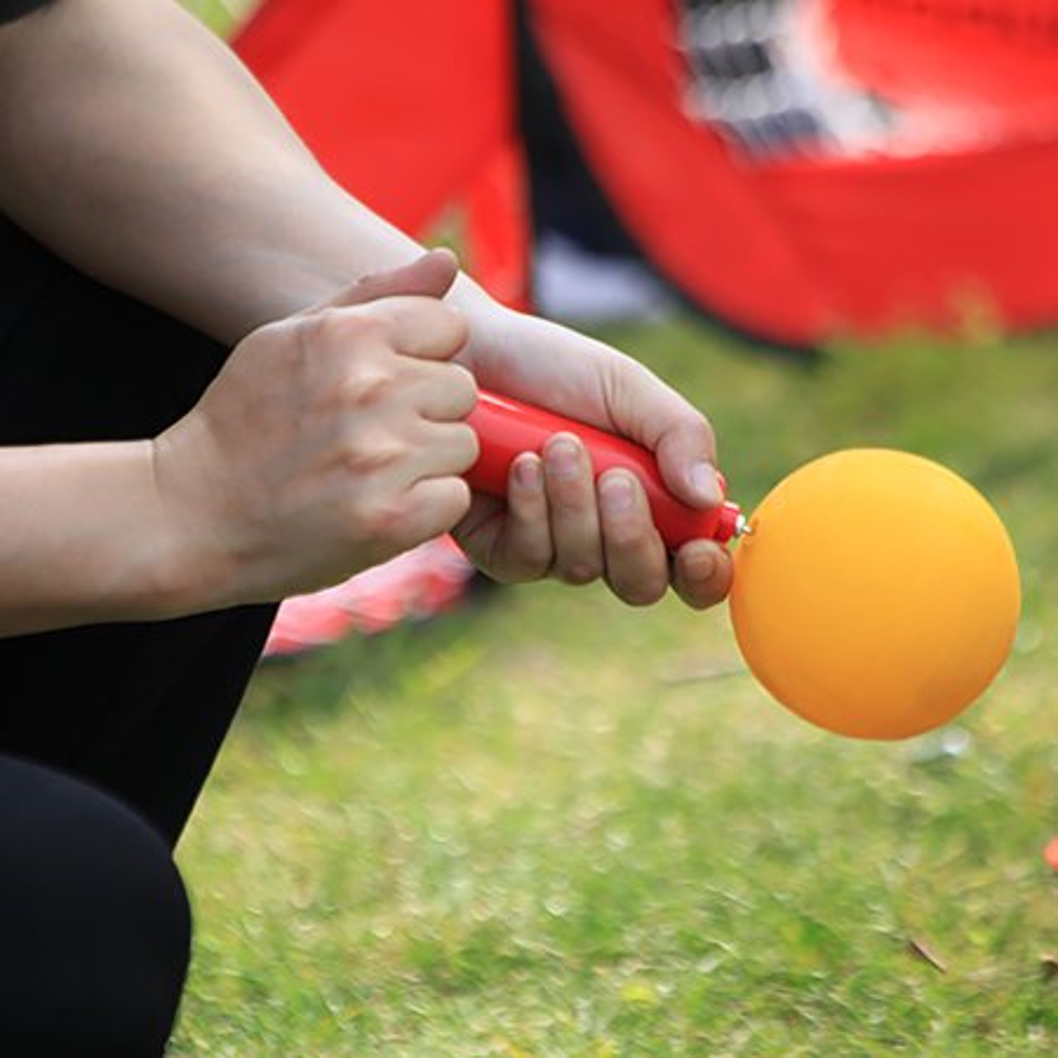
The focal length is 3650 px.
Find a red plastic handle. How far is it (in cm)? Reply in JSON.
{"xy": [605, 452], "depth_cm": 127.2}
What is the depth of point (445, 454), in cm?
119.5
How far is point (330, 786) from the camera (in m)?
1.849
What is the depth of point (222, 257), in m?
1.368
